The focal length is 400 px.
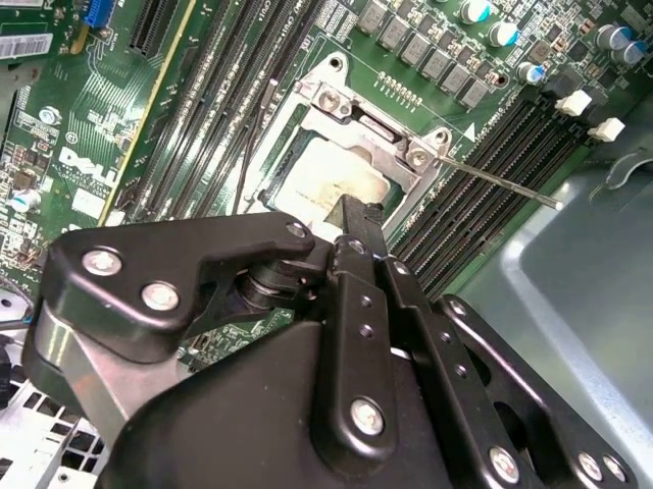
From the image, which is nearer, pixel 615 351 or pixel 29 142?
pixel 615 351

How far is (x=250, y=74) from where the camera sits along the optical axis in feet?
0.535

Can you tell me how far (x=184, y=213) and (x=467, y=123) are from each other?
0.136 m

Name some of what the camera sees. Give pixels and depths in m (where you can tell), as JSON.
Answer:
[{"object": "cpu", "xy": [332, 176], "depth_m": 0.179}, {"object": "thin wire locking lever", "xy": [499, 180]}]

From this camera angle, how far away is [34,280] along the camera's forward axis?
0.213 m

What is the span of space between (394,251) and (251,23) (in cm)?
12.0

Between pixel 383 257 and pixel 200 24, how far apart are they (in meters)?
0.103

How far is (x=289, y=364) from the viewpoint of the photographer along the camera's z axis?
75 millimetres

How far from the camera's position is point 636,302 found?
13.9 centimetres

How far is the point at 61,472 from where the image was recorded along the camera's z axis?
17.6 cm

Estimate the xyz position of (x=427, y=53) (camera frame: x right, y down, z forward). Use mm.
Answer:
(40, -75, 159)

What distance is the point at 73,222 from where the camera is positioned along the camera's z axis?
197 millimetres

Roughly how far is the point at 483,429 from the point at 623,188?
14.5 cm

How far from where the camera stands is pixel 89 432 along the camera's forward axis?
243mm

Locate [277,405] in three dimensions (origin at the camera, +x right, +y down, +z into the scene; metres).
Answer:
(-0.008, 0.027, 0.065)

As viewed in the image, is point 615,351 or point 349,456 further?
point 615,351

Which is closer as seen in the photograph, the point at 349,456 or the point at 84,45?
the point at 349,456

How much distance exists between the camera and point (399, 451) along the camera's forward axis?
6.8cm
